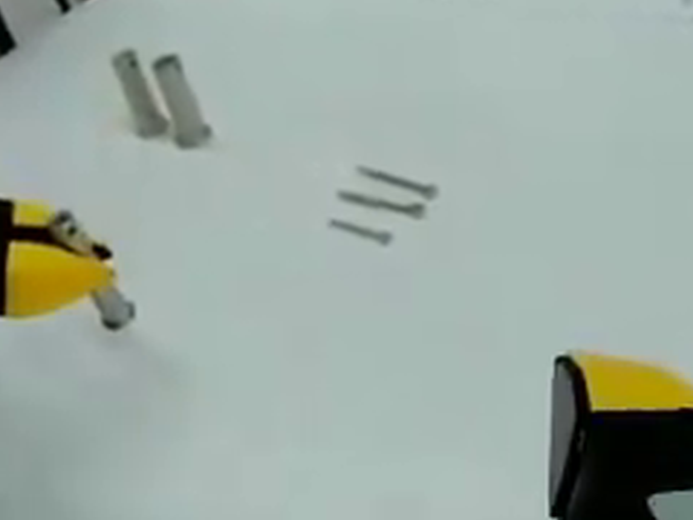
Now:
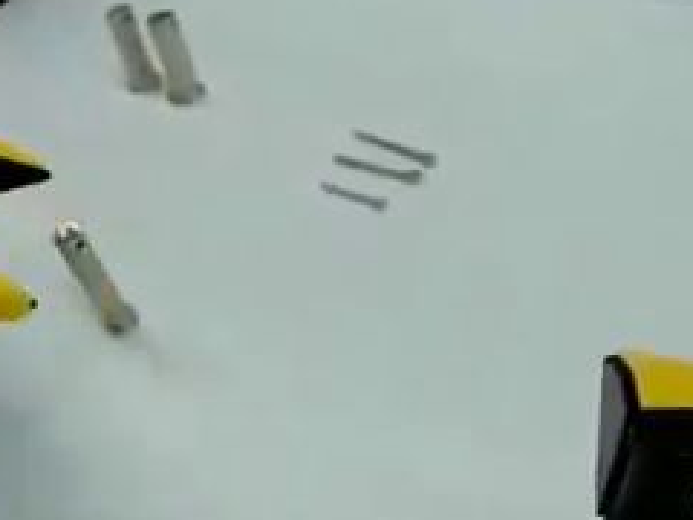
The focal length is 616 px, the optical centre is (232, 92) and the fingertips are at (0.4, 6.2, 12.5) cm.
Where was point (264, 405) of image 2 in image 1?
[277, 437]
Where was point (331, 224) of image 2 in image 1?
[337, 260]
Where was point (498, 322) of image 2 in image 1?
[498, 346]
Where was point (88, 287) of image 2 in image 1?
[110, 324]
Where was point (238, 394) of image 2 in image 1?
[252, 426]
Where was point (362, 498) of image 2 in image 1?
out of view
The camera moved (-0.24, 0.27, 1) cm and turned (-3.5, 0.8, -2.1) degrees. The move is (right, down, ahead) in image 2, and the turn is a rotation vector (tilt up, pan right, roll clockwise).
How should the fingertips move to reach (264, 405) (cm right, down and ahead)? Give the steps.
Same point in image 1: (277, 437)
Lens distortion: too large to triangulate
Estimated depth ~ 22.5 cm
Right of the camera ~ 1.3 cm
Down from the camera ~ 12.6 cm
From the fingertips = (right, down, depth) - fingertips = (1.3, 12.6, 22.5) - (0.4, 6.2, 12.5) = (0.9, 6.4, 10.0) cm
Between the fingers? no
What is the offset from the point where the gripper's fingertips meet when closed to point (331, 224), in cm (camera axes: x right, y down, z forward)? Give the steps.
Same point in image 1: (337, 260)
Lens distortion: too large to triangulate
Estimated depth ~ 30.0 cm
Right of the camera ~ 4.9 cm
Down from the camera ~ 6.6 cm
From the fingertips = (right, down, depth) - fingertips = (4.9, 6.6, 30.0) - (0.4, 6.2, 12.5) = (4.5, 0.4, 17.5) cm
Between the fingers? no
